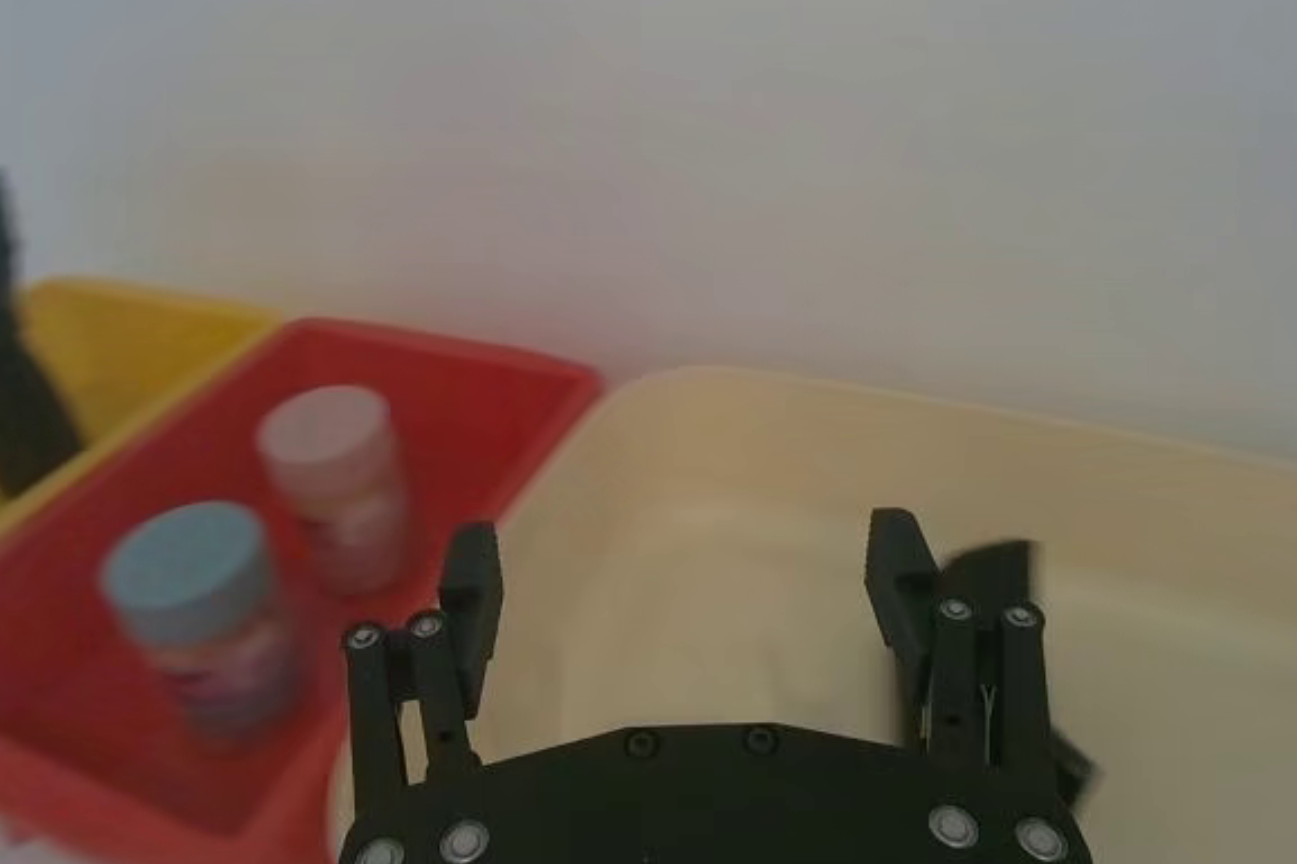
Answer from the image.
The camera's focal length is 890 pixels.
For my lab report, what is the width of the pale pink-lidded jar at column 330, row 443, in centimeters?

approximately 4.6 cm

I want to know how far the pale pink-lidded jar at column 330, row 443 is from the camera. Measure in centimeters.

approximately 35.2 cm

Estimate the actual length of the pale pink-lidded jar at column 330, row 443. Measure in centimeters.

approximately 9.0 cm

